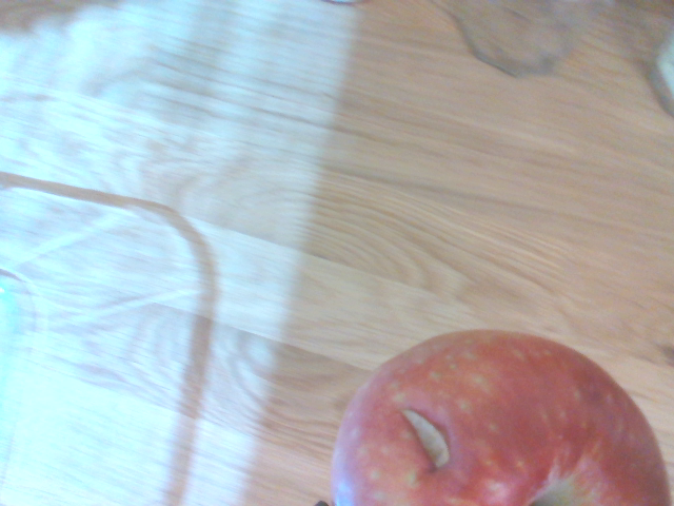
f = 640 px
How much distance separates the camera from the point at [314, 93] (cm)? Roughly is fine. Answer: 36 centimetres
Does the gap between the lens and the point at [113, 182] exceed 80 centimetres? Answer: no
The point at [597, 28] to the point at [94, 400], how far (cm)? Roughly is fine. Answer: 34 centimetres
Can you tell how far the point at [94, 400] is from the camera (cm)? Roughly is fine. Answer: 34 centimetres
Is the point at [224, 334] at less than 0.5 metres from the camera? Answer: yes
